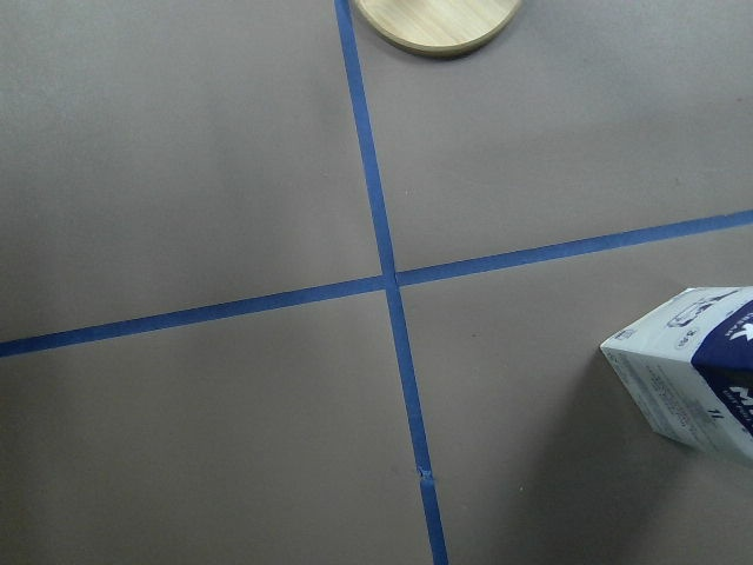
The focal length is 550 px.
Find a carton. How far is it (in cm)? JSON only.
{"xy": [684, 359], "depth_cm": 27.0}
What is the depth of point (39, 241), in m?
0.370
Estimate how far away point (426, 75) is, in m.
0.373
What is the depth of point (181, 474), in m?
0.366
